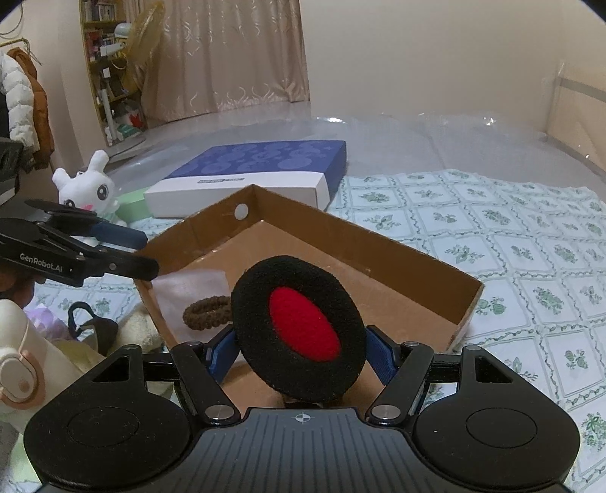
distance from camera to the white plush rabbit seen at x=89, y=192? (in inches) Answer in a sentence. The camera depth at the white plush rabbit seen at x=89, y=192 is 15.7 inches.
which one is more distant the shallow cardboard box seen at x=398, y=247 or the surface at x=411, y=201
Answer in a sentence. From the camera's viewpoint, the farther of the shallow cardboard box seen at x=398, y=247 and the surface at x=411, y=201 is the surface at x=411, y=201.
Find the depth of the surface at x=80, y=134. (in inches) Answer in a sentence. By my estimate, the surface at x=80, y=134 is 48.1 inches from the camera.
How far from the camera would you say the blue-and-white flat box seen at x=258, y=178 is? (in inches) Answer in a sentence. Relative to the camera, the blue-and-white flat box seen at x=258, y=178 sits at a depth of 17.2 inches.
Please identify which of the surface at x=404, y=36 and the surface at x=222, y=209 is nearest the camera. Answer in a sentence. Weighing the surface at x=404, y=36 against the surface at x=222, y=209 for camera distance, the nearer is the surface at x=222, y=209.
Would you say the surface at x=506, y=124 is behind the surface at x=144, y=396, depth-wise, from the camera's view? yep
